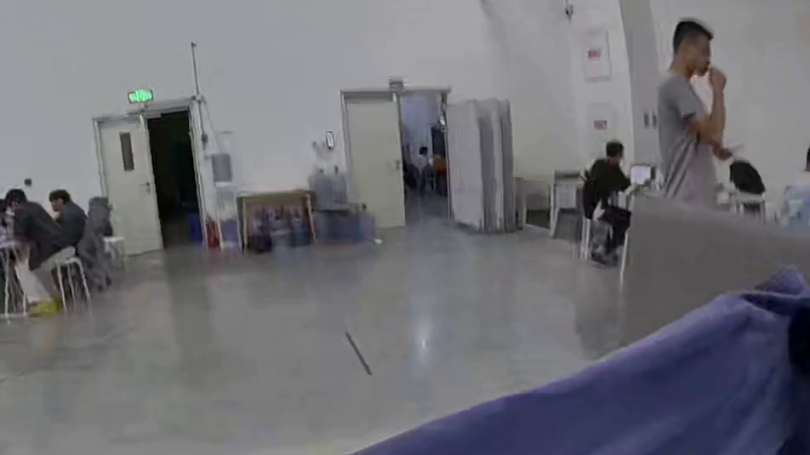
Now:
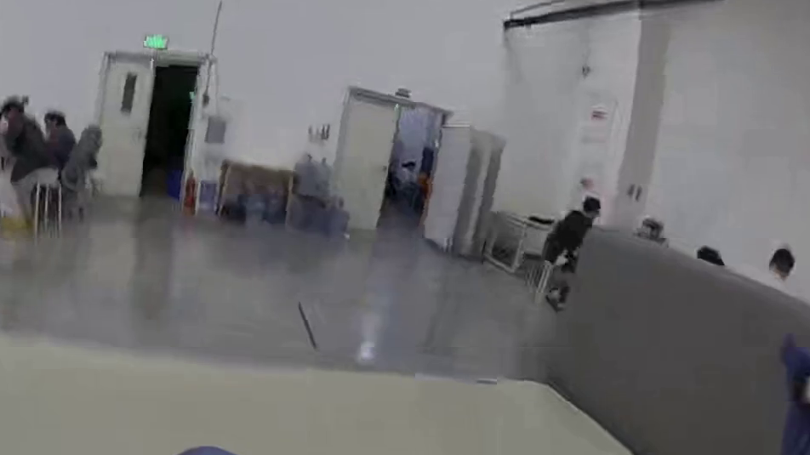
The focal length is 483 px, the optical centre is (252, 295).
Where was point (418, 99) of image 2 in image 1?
[413, 86]
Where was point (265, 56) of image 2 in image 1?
[250, 82]
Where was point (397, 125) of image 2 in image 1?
[399, 115]
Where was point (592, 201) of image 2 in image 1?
[614, 146]
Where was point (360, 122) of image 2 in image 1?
[361, 123]
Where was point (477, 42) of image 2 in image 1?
[454, 12]
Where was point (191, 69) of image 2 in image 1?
[182, 113]
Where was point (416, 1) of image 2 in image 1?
out of view
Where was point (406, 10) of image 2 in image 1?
out of view
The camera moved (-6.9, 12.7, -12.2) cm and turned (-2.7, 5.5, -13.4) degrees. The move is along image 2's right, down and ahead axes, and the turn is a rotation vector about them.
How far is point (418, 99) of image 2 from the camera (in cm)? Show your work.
Same point in image 1: (413, 86)
Lens distortion: too large to triangulate
Estimated depth ≈ 683.4 cm
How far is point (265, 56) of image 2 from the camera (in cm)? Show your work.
Same point in image 1: (250, 82)
Lens distortion: too large to triangulate
Estimated depth ≈ 646.9 cm
